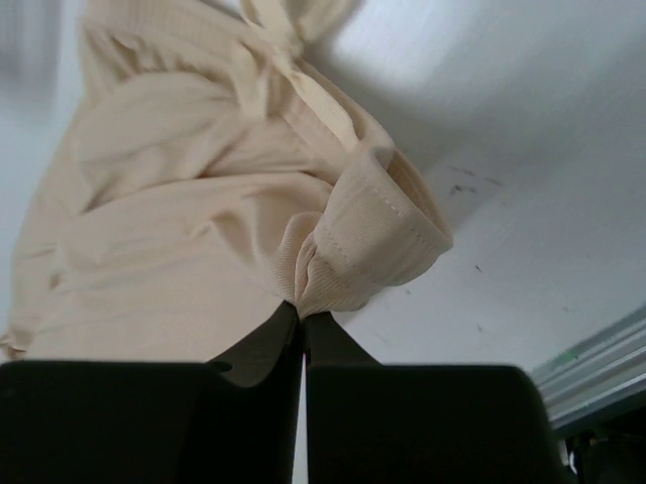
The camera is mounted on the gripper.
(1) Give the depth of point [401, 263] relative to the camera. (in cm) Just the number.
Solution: 14.4
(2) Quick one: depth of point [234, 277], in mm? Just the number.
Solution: 305
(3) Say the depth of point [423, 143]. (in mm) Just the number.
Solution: 220
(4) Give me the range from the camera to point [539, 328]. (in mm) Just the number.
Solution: 256
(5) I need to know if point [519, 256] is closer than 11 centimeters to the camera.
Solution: no
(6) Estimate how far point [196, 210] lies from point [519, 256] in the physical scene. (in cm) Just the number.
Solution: 21.5
